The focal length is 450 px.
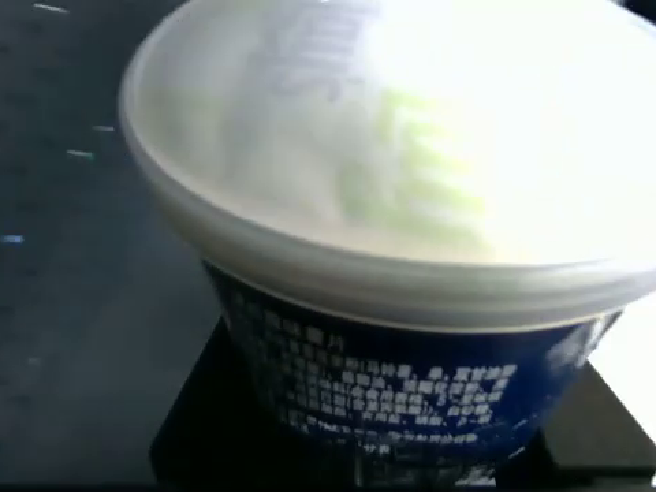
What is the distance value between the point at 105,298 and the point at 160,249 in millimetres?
54

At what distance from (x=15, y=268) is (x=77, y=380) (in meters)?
0.07

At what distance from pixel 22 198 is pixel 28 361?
93 mm

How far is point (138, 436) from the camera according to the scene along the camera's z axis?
0.25 m

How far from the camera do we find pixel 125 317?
1.008 ft

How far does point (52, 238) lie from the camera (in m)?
0.28

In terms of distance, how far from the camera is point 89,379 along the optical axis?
274 millimetres

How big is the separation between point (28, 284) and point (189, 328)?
3.74 inches

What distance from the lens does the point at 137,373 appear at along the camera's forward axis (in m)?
0.28

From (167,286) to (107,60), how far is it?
0.553 ft

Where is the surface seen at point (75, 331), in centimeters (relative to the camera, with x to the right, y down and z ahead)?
(-16.4, 5.6, 29.7)

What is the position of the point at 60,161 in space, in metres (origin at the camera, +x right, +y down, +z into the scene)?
(-0.168, -0.053, 0.291)

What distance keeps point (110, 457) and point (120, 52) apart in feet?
0.92

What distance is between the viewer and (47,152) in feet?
0.91

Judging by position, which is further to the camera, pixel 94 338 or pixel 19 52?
pixel 94 338

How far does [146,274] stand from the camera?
33.4 centimetres

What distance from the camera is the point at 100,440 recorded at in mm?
249

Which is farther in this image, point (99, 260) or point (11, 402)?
point (99, 260)

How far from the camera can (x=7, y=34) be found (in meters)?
0.24

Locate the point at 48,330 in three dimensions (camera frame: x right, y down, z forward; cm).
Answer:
(-17.0, 5.2, 27.9)
